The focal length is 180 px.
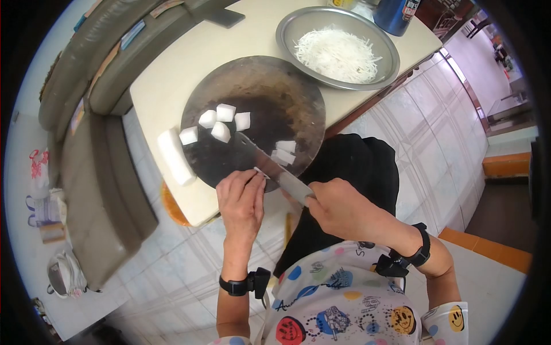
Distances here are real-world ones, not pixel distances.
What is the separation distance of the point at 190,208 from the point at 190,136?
0.552 feet

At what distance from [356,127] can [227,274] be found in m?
0.831

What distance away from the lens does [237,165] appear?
1.082ft

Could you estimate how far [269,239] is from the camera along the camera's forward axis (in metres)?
0.826

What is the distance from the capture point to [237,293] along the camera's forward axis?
290 mm

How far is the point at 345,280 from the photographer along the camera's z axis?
10.76 inches

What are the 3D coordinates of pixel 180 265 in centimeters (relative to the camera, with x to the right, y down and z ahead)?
(-59.2, 52.4, 90.7)

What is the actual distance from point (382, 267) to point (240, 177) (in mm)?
278

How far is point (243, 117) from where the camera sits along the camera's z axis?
0.319 metres

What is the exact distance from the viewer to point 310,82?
315mm

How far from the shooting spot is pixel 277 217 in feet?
2.728

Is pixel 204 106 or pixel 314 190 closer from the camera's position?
pixel 314 190

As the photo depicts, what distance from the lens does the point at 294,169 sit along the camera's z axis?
0.321 metres

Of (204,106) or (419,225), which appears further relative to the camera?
(204,106)

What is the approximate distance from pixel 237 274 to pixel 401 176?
934mm

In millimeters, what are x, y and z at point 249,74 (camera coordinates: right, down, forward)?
(-55, -232, 330)

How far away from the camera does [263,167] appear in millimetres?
319

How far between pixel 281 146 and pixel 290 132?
0.033 metres

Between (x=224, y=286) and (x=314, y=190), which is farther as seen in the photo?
(x=224, y=286)

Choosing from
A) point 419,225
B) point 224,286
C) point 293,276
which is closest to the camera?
point 419,225

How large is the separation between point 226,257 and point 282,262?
18.5 cm

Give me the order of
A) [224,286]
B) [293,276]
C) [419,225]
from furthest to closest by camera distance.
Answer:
[293,276] → [224,286] → [419,225]

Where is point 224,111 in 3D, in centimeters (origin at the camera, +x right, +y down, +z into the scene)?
(-9.8, -13.7, 31.6)
